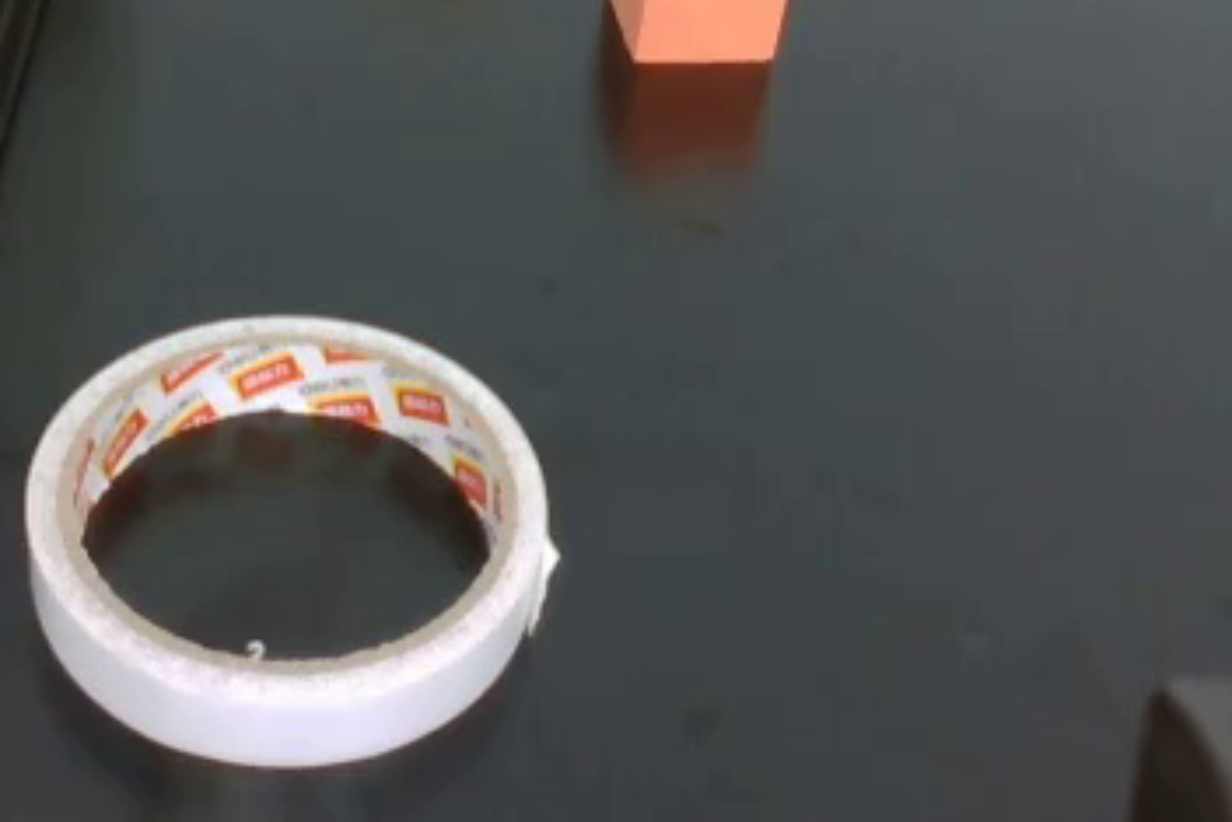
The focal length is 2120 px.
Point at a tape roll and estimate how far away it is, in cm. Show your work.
Pixel: (267, 711)
Opposite edges: (34, 562), (547, 520)
Apparent size = √((547 − 34)² + (562 − 520)²) = 515 px
Real size ≈ 9.1 cm
Depth = focal length × real size / apparent size = 2120 × 9.1 / 515 = 37.5 cm
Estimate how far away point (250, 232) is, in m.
0.465
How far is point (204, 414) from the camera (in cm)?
41.1
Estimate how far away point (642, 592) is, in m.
0.394
